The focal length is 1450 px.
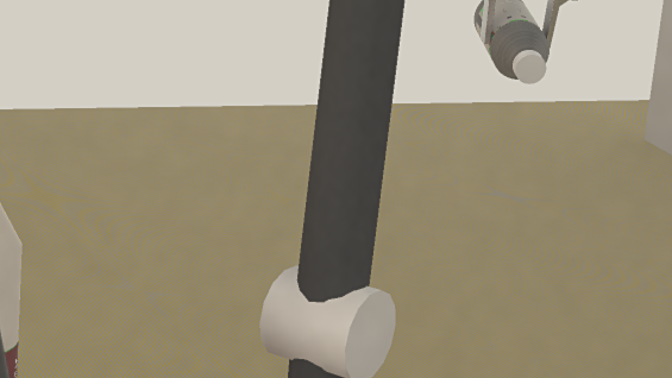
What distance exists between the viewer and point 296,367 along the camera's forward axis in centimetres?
123.7

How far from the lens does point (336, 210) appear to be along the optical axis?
3.920ft

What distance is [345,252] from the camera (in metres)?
1.202

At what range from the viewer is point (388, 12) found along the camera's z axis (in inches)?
45.86

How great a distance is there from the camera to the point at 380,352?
48.98 inches

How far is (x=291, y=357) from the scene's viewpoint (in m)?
1.239
